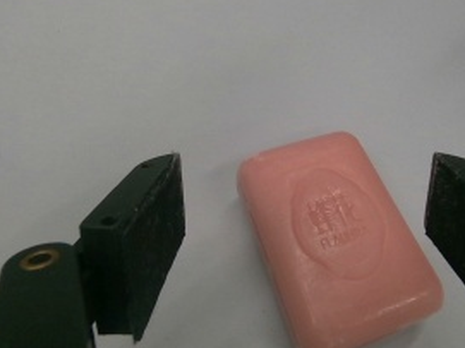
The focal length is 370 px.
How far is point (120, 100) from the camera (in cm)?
19.3
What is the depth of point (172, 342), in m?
0.134
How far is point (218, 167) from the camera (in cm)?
17.4
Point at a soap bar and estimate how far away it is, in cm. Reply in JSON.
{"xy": [352, 273], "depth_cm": 12.2}
